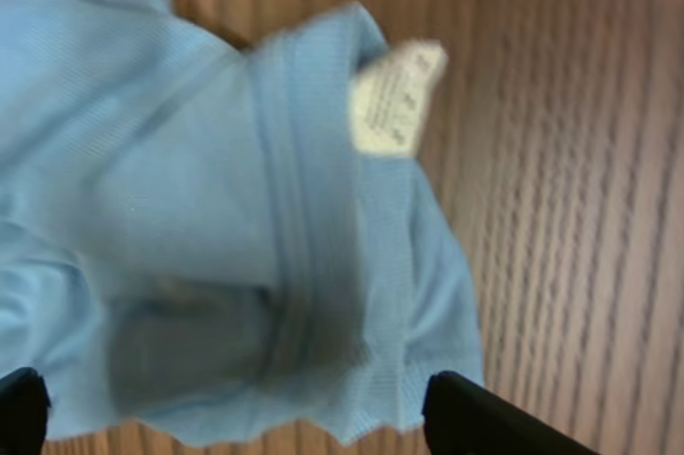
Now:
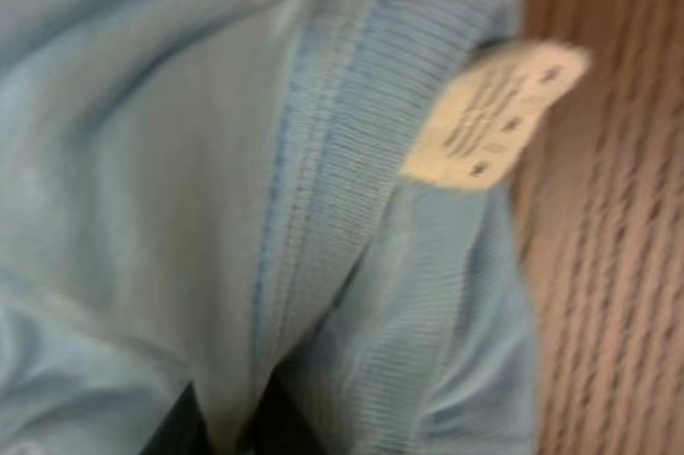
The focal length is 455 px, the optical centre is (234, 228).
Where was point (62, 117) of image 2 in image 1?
[93, 156]
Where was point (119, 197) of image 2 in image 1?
[141, 214]
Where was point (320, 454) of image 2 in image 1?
on the gripper
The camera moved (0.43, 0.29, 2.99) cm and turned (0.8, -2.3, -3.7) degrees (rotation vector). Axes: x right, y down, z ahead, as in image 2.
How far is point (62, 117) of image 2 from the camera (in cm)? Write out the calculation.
In image 1: (93, 156)
Lens distortion: small
Corrected for the turn = (93, 156) rotated by (-0.8, 2.3, 3.7) degrees = (118, 155)
Shift in x = 118 - 62 = 56 px
Pixels from centre = 118 - 234 = -116 px
Depth = (focal length · move right - pixels from centre · move ahead) / shift = (455 · 0.43 - (-116) · 2.99) / 56 = (195.65 - (-346.84)) / 56 = 542.49 / 56 = 9.7 cm
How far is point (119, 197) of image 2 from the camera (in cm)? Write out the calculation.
In image 1: (141, 214)
Lens distortion: small
Corrected for the turn = (141, 214) rotated by (-0.8, 2.3, 3.7) degrees = (161, 215)
Shift in x = 161 - 119 = 42 px
Pixels from centre = 161 - 234 = -73 px
Depth = (focal length · move right - pixels from centre · move ahead) / shift = (455 · 0.43 - (-73) · 2.99) / 42 = (195.65 - (-218.27)) / 42 = 413.92 / 42 = 9.9 cm
